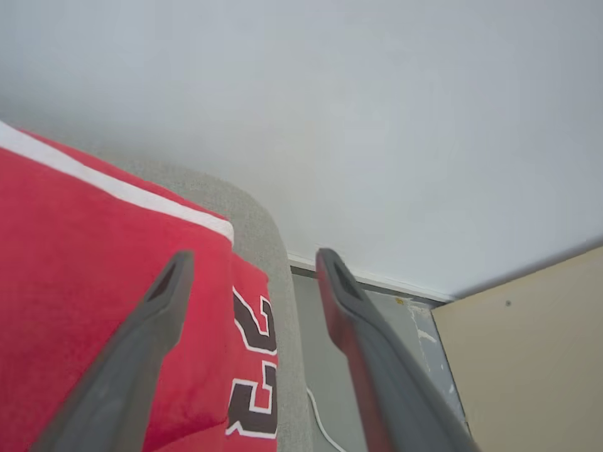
How much distance separates the camera from pixel (546, 291)? Roughly is fine.
75 cm
Compute the depth of pixel (264, 431) in camera coordinates. Roughly is fine.
17 cm
Give me the depth of pixel (12, 329). Roughly is fine.
11 cm
What's the length of the vector from pixel (546, 291) to pixel (3, 396)? Roughly is fine.
93 cm
Estimate the camera's range to pixel (463, 233). Roughly is fine.
62 cm
Is pixel (498, 58) nearer to the camera than pixel (3, 396), or the other way round?
pixel (3, 396)
Depth of pixel (410, 263) from the viewer? Roughly is fine.
68 cm
Between pixel (463, 233) and pixel (498, 58), what's the distance? Roughly is fine.
33 cm
